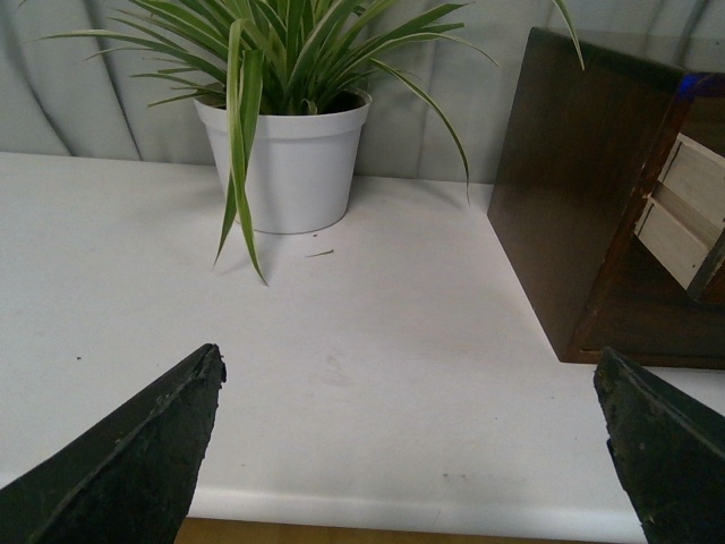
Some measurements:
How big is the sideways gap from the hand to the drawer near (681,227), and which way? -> 167 mm right
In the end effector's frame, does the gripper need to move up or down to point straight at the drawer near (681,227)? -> down
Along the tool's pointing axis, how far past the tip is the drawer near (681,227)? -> about 150 mm
